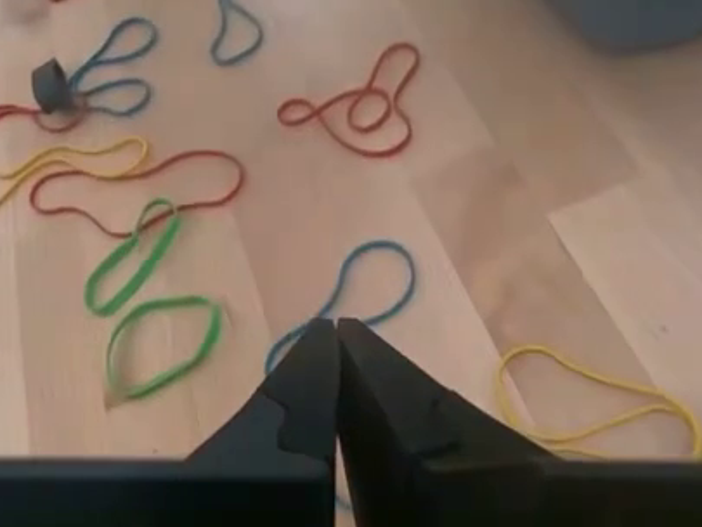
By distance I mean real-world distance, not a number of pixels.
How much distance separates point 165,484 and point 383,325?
23.0 cm

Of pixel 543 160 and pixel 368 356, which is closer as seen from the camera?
pixel 368 356

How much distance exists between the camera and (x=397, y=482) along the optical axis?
70 mm

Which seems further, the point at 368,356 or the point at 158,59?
the point at 158,59

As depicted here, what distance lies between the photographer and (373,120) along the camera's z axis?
31.2 cm

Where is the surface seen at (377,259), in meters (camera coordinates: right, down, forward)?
(0.012, -0.002, 0.276)

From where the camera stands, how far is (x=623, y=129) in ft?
0.925

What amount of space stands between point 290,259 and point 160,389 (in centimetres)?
9.1

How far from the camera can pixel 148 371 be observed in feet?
0.890

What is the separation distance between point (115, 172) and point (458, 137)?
0.669 feet

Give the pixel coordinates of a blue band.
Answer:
(361, 285)

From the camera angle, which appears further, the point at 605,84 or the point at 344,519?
the point at 605,84

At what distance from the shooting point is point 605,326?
0.244 meters

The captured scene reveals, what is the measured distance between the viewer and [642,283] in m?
0.249

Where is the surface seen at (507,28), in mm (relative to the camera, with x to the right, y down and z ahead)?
(84, -129, 322)

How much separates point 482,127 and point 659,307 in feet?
0.385

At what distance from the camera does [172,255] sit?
299 mm

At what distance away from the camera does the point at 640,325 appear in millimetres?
242
